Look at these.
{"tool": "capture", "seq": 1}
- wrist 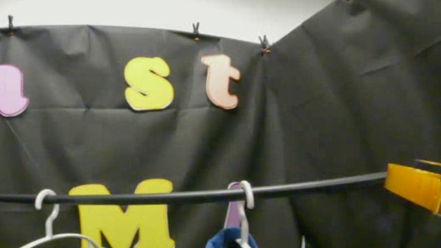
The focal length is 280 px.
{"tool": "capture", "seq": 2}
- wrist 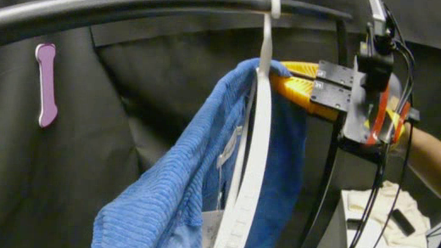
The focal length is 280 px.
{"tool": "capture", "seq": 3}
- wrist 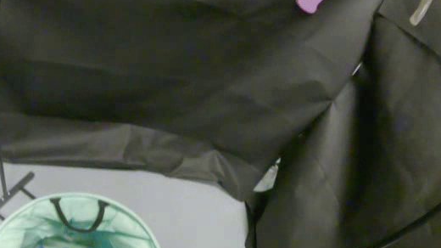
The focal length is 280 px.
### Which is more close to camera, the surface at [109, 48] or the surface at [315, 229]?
Going with the surface at [109, 48].

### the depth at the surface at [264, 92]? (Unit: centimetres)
The surface at [264, 92] sits about 102.1cm away.

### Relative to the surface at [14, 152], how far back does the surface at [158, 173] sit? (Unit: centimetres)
Around 39.6cm, I think.

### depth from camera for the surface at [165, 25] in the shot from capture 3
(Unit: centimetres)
Maybe 72.2cm.

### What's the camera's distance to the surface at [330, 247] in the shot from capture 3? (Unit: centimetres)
Looks like 89.4cm.

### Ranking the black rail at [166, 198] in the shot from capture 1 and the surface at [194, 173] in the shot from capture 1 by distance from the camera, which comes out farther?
The surface at [194, 173] in the shot from capture 1, by depth.

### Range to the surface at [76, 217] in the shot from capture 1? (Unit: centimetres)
It's roughly 67.9cm from the lens.

